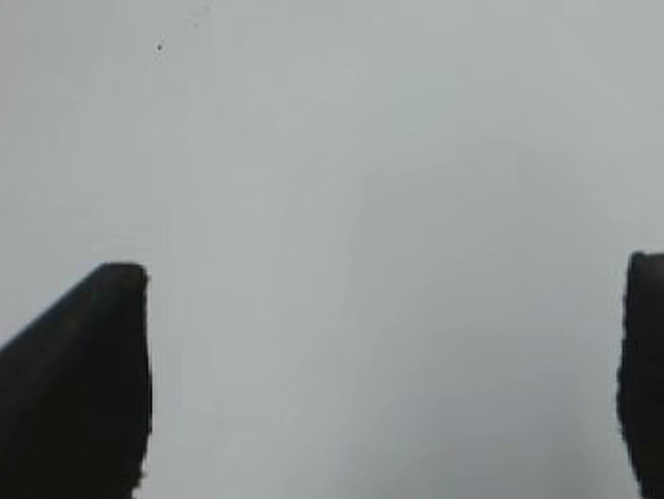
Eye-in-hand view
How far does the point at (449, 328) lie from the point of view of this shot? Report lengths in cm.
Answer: 37.9 centimetres, roughly.
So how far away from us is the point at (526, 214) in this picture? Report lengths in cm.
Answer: That's 40.2 centimetres.
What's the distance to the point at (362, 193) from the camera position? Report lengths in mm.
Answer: The camera is 413 millimetres from the point at (362, 193).
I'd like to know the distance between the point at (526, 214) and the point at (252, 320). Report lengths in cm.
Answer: I get 12.5 centimetres.
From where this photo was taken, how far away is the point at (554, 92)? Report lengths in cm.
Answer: Somewhere near 43.4 centimetres.
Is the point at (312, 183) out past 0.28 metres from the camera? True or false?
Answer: True.
